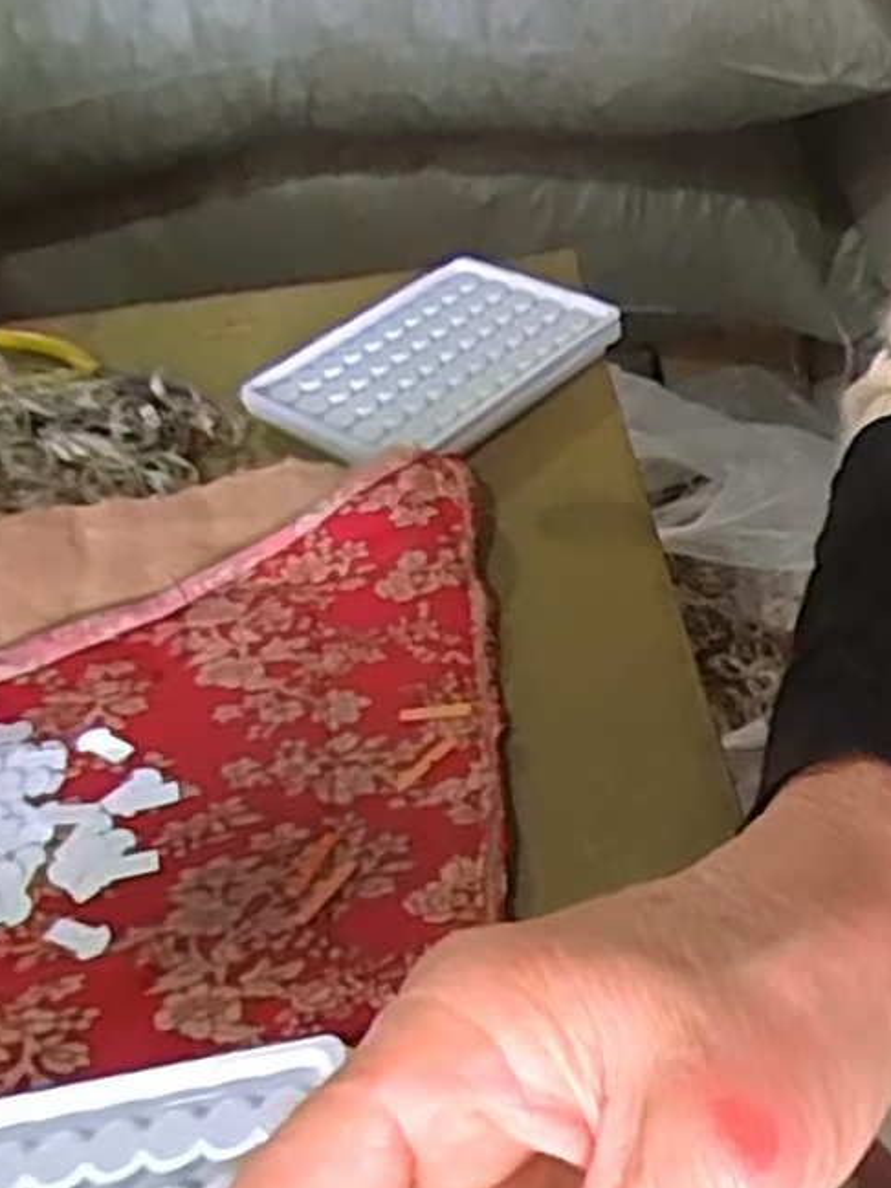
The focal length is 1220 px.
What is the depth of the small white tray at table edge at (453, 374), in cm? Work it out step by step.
Opposite edges: (241, 401), (620, 313)
True span ~ 16.1 cm
Span in pixels = sqrt((620 - 241)**2 + (401 - 313)**2) = 389 px
Distance from the camera = focal length * true span / span in pixels = 1220 * 16.1 / 389 = 50.5 cm
